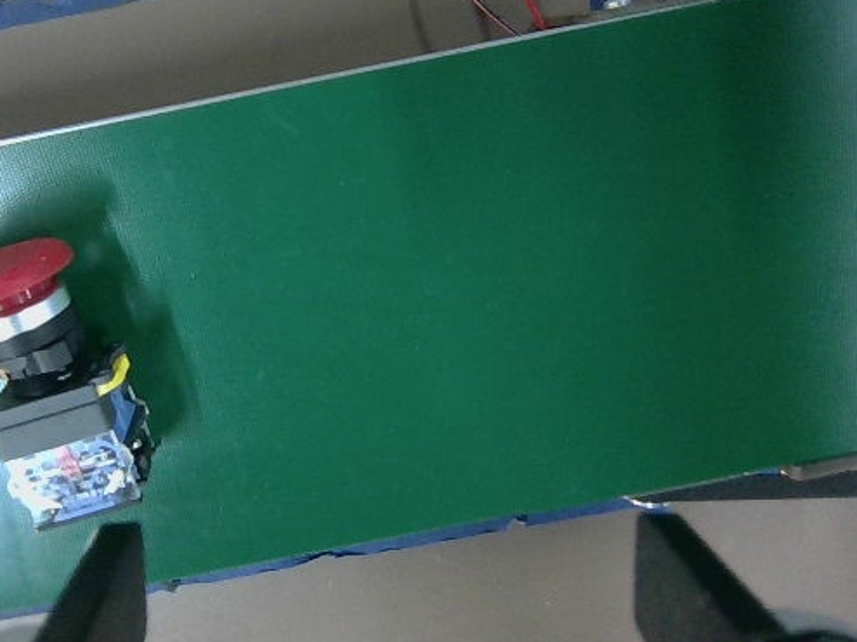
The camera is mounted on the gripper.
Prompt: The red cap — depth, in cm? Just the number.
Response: 21.6

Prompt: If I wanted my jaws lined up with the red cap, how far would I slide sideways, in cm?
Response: 9.7 to the left

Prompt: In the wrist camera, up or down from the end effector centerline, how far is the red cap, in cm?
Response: 4.2 up

